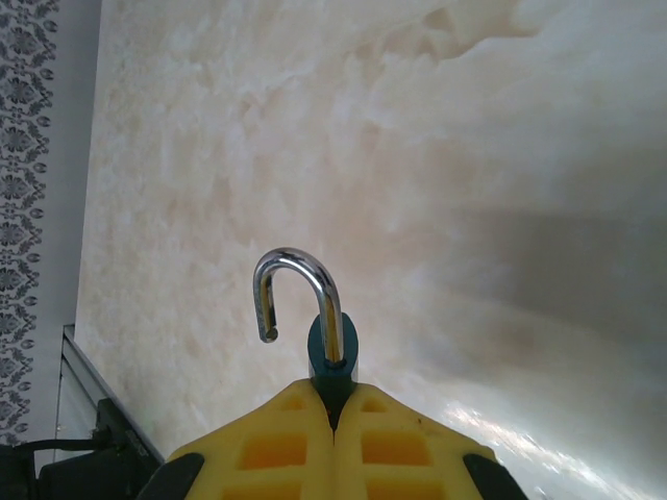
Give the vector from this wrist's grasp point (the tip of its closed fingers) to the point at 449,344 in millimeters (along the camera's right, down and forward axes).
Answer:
(40, -4, 51)

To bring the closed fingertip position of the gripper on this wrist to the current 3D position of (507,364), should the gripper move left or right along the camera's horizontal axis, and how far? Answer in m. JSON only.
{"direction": "right", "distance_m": 0.055}

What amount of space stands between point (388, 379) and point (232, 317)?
120 mm

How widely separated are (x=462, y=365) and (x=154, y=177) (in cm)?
30.5

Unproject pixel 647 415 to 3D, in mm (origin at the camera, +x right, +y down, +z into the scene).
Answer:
(80, 41, 104)

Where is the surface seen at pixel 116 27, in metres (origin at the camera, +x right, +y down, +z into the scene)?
(-0.240, -0.250, 0.447)

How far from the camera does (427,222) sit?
15.3 cm

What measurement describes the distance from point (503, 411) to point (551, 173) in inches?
2.99

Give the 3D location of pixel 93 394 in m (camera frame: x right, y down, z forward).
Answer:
(-0.269, 0.157, 0.455)

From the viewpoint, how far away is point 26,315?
1.757ft

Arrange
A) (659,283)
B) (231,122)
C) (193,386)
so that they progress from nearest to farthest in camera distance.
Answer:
(659,283), (231,122), (193,386)

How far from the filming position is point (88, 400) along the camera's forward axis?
0.47m

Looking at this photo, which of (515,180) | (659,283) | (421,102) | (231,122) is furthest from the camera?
(231,122)

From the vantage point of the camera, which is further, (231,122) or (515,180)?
(231,122)

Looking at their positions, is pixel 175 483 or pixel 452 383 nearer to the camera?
pixel 175 483

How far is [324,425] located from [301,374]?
0.435 ft

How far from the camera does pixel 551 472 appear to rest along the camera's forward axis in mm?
119

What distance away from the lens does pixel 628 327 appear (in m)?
0.11

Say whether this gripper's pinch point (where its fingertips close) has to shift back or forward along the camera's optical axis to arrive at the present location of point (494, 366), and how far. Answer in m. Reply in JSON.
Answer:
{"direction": "forward", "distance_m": 0.039}

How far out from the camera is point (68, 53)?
1.714 feet

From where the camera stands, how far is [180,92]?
31.6 cm

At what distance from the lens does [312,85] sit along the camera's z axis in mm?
204

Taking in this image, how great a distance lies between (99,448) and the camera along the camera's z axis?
371 mm

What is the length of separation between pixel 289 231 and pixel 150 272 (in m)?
0.19

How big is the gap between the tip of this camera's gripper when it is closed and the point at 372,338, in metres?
0.08

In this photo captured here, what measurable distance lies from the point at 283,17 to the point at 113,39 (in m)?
0.34

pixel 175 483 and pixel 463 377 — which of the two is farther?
pixel 463 377
